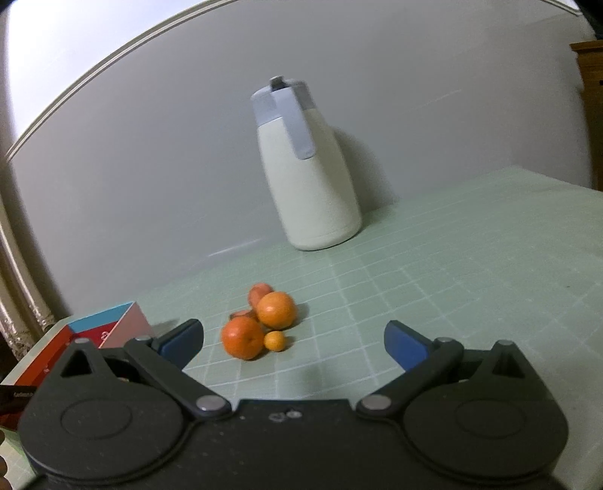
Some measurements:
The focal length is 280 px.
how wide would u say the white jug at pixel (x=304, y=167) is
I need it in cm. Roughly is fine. 12
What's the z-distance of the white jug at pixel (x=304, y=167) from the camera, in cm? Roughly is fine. 38
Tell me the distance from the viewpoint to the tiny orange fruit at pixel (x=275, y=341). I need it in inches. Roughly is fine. 9
